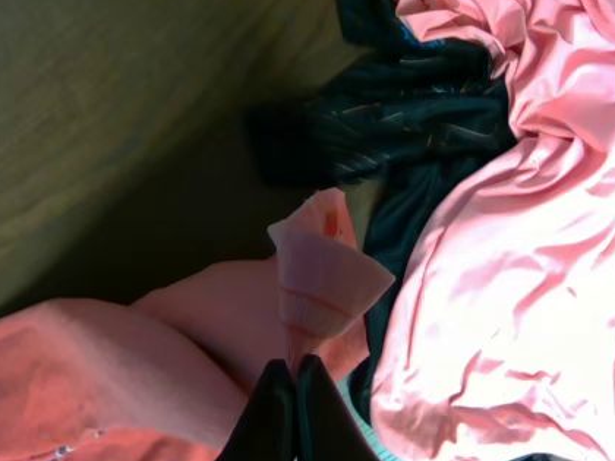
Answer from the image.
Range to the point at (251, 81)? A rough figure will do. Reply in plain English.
Depth: 40 centimetres.
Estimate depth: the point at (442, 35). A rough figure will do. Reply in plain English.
I'd say 36 centimetres.
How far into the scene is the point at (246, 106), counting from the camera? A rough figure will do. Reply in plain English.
About 41 centimetres from the camera.
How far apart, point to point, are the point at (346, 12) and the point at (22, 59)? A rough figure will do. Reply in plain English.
Straight line: 28 centimetres.
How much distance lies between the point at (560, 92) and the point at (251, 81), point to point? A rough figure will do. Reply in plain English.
Roughly 25 centimetres.
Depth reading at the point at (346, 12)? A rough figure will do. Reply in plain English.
39 centimetres from the camera.
